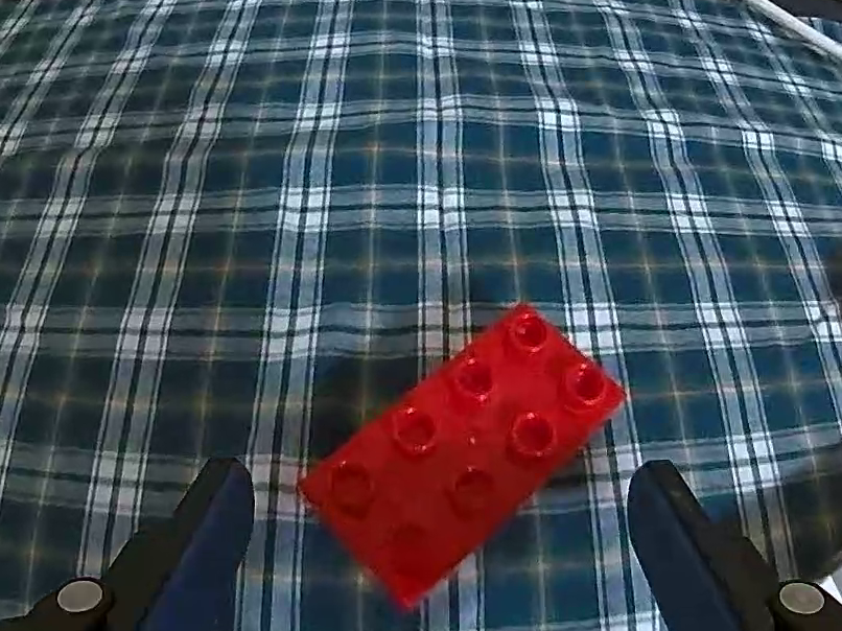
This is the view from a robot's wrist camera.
- Is the breadth of the red toy brick smaller than 0.7 in?
- No.
- How far does the camera sit from the red toy brick? Tell me briefly.
- 4.6 in from the camera.
